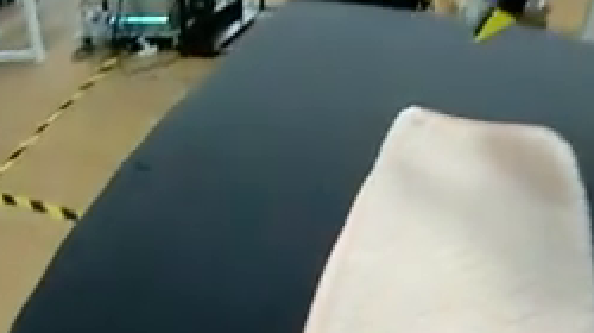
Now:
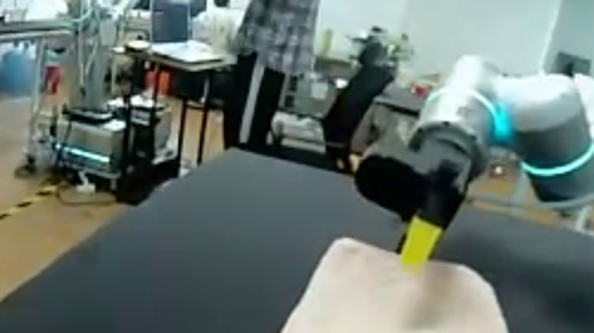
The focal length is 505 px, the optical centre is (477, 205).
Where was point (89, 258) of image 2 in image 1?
[144, 171]
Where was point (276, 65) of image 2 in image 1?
out of view
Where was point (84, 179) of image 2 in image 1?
[144, 44]
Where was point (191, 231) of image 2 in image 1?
[247, 113]
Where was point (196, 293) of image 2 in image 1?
[257, 189]
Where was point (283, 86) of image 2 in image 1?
out of view
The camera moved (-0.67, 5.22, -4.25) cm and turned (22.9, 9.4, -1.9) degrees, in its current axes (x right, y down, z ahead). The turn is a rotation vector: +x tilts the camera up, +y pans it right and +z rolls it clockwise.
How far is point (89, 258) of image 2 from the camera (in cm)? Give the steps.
Same point in image 1: (144, 171)
Lens distortion: too large to triangulate
Depth by eye ≈ 35.8 cm
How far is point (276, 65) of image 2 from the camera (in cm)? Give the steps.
Same point in image 1: out of view, so can't triangulate
Depth by eye ≈ 190.3 cm
